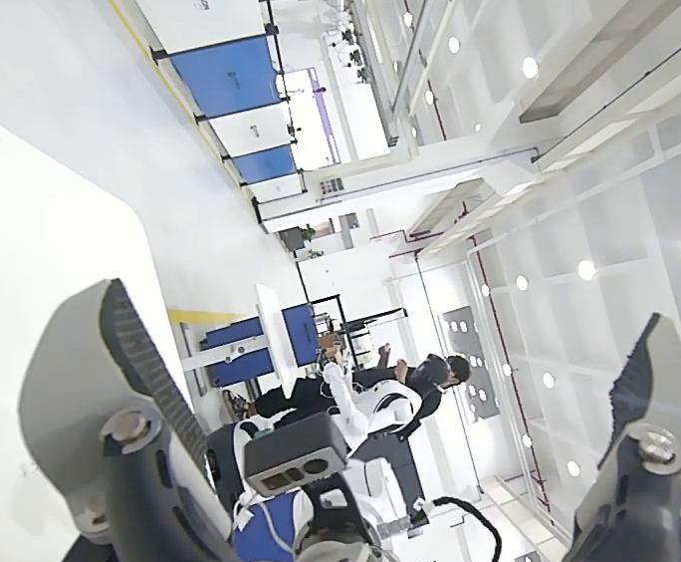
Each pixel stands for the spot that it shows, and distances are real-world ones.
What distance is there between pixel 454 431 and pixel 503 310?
81.87 inches

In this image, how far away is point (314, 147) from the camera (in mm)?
6644

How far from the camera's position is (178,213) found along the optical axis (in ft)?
12.357

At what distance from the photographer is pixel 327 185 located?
21.354 ft

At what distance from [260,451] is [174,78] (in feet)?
17.231

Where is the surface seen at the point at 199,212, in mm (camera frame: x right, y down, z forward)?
(-1258, -610, 4468)

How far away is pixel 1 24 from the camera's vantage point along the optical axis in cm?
196.1

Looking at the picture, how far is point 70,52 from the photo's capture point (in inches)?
101.49

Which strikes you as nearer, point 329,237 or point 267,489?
point 267,489

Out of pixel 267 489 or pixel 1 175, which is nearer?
pixel 267 489

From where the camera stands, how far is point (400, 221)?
24.670ft

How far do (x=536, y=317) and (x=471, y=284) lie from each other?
3.726ft

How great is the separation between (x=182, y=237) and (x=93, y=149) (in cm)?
121.0

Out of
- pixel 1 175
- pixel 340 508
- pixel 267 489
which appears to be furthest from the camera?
pixel 1 175

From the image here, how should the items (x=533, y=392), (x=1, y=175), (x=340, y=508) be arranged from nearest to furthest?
(x=340, y=508)
(x=1, y=175)
(x=533, y=392)

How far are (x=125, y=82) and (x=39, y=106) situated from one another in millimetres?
1383

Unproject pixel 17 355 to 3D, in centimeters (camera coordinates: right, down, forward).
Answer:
(-26.7, 6.1, 41.5)

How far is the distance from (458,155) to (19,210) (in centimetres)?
615.3

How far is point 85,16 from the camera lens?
9.535 ft

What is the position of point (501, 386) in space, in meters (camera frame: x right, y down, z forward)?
(2.542, 1.666, 7.270)

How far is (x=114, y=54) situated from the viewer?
327.5 cm

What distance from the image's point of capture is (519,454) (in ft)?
23.353
